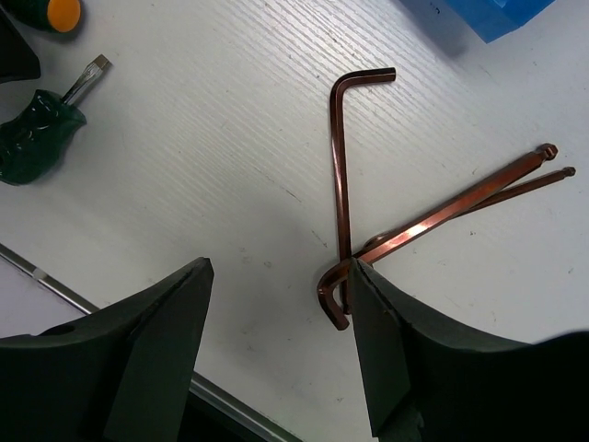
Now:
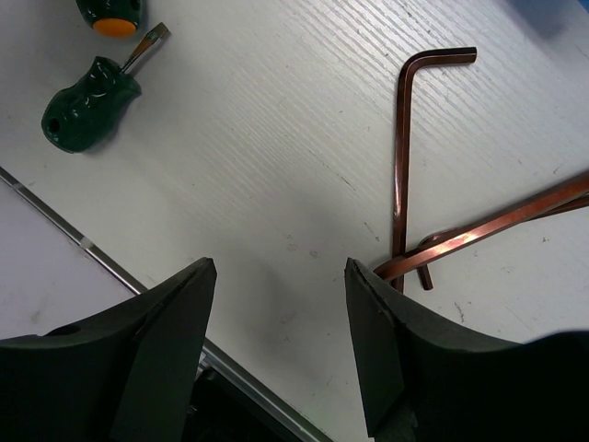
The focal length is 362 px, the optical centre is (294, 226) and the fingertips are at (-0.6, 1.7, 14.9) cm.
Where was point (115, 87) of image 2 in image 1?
[59, 118]
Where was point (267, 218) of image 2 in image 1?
[220, 234]
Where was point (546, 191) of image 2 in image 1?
[468, 190]
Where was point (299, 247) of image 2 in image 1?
[253, 259]
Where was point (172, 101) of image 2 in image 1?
[118, 128]
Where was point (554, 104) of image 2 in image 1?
[466, 114]
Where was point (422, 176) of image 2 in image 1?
[360, 184]
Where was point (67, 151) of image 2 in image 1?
[13, 184]
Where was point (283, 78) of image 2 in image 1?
[225, 102]
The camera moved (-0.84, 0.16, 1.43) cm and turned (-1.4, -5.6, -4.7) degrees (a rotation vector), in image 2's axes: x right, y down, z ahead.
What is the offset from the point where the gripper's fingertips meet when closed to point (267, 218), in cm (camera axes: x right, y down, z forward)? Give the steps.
Match in image 1: (220, 234)
Lens distortion: small
With the camera's turn undone = (220, 234) rotated by (1.4, 5.6, 4.7) degrees = (256, 221)
Parallax in x = 256 - 267 = -11 px
Pixels from centre = 256 - 294 = -38 px
Depth = (focal length × move right - pixels from centre × move ahead) / parallax = (362 × (-0.84) - (-38) × 1.43) / (-11) = (-304.08 - (-54.34)) / (-11) = -249.74 / (-11) = 22.7 cm
Right of the camera = (x - centre x) × depth / focal length = (267 - 294) × 22.7 / 362 = -1.7 cm
Down from the camera = (y - centre y) × depth / focal length = (218 - 226) × 22.7 / 362 = -0.5 cm
Offset = (right, down, depth) - fingertips = (-1.7, -0.5, 22.7) - (-0.6, 1.7, 14.9) = (-1.1, -2.2, 7.8) cm
If I closed now, would that point be between the fingertips? no
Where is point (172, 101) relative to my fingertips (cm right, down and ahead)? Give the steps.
Match in image 1: (118, 128)
Lens distortion: small
With the camera's turn undone = (118, 128) rotated by (1.4, 5.6, 4.7) degrees = (167, 110)
Parallax in y = 110 - 101 = 9 px, too small to triangulate
Estimated depth ≈ 22.5 cm
Right of the camera = (x - centre x) × depth / focal length = (172 - 294) × 22.5 / 362 = -7.6 cm
Down from the camera = (y - centre y) × depth / focal length = (101 - 226) × 22.5 / 362 = -7.8 cm
Offset = (right, down, depth) - fingertips = (-7.6, -7.8, 22.5) - (-0.6, 1.7, 14.9) = (-7.0, -9.5, 7.6) cm
If I closed now, would that point be between the fingertips? no
